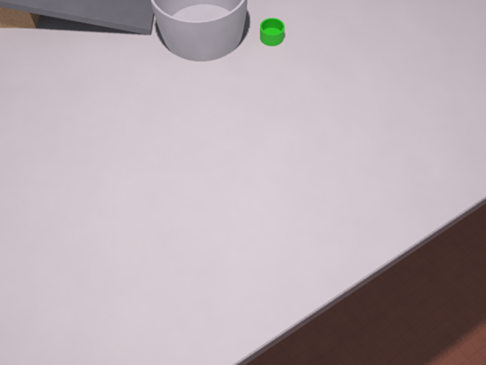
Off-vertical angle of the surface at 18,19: 0°
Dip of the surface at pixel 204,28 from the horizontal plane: 88°
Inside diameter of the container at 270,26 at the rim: 32 mm
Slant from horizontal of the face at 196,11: 0°
